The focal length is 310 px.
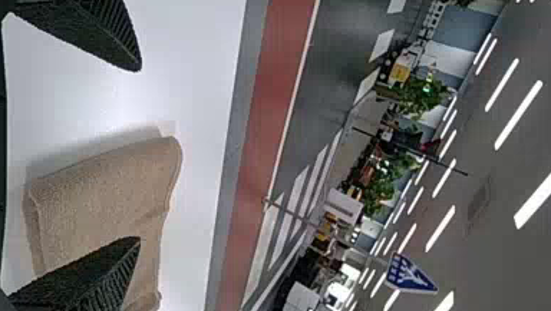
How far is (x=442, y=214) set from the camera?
7062mm

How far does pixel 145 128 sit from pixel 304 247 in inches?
364.65

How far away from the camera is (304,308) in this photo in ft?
26.81

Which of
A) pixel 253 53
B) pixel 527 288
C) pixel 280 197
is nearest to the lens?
pixel 253 53

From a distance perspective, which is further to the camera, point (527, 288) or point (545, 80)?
point (545, 80)

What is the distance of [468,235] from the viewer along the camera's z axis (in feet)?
16.52

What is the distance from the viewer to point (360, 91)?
6966 millimetres

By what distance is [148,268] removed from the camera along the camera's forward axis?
497 millimetres

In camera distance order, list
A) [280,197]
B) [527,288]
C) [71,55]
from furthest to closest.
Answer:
[280,197] → [527,288] → [71,55]

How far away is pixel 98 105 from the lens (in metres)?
0.32

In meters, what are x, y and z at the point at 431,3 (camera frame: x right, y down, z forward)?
(6.282, -6.151, 12.580)

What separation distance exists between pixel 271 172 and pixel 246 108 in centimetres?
140.3

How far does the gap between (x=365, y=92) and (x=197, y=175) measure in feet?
24.84

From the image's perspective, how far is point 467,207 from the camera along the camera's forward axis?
5.73 meters

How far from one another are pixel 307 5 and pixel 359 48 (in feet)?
9.07

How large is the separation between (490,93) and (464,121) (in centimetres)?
158.7

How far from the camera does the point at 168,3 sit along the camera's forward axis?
1.100 feet

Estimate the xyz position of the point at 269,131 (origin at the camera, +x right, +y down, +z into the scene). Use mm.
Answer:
(-65, -235, 2997)

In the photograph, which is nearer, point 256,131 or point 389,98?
point 256,131

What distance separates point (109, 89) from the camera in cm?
32.0

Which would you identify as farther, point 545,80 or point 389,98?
point 389,98

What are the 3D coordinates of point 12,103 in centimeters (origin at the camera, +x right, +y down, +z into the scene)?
(-21.7, -4.3, 24.7)

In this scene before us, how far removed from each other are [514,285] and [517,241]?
560 millimetres
